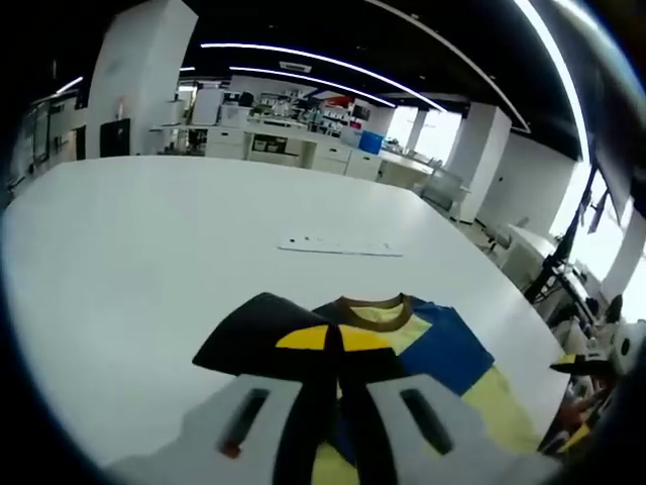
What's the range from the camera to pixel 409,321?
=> It's about 31.3cm away.
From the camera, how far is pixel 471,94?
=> Close to 297.8cm.
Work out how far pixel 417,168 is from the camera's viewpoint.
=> 269.9cm or so.
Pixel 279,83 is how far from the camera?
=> About 484.7cm from the camera.
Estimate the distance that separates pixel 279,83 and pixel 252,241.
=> They're about 646.4cm apart.
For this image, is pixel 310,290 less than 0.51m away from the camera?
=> yes
